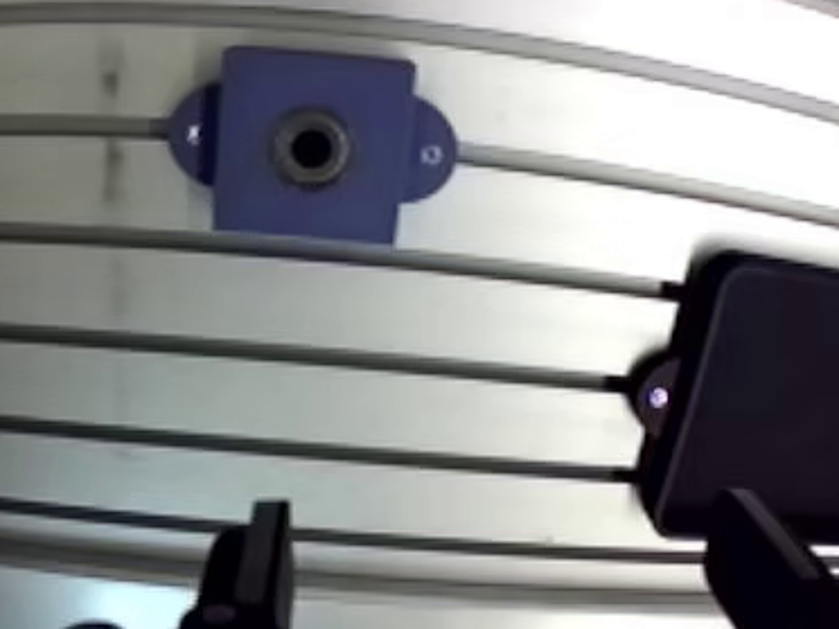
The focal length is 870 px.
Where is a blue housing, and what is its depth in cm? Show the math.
Position in the image: (265, 195)
Opposite edges: (167, 131), (457, 157)
Span in pixels = √((457 − 167)² + (157 − 131)²) = 291 px
Real span ≈ 12.0 cm
Distance = focal length × real span / span in pixels = 870 × 12.0 / 291 = 35.9 cm
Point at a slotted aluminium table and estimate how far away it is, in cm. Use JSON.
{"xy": [192, 413], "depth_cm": 41.0}
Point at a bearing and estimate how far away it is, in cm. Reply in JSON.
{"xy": [312, 145], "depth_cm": 32.8}
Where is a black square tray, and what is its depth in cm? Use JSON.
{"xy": [833, 402], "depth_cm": 40.3}
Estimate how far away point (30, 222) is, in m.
0.364
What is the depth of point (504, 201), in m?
0.362
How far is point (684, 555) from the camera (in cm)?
45.5
